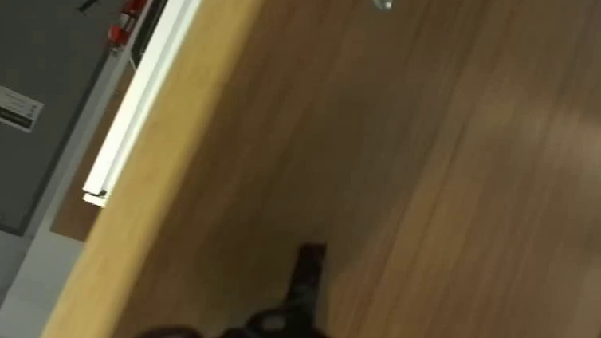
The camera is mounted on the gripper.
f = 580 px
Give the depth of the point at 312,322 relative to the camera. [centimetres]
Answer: 11.7 centimetres
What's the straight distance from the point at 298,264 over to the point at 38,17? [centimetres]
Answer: 456.5 centimetres
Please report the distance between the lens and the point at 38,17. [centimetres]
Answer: 422.6 centimetres
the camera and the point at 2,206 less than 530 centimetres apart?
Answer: yes
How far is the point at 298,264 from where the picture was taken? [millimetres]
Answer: 141 millimetres
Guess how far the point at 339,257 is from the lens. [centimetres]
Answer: 16.7 centimetres
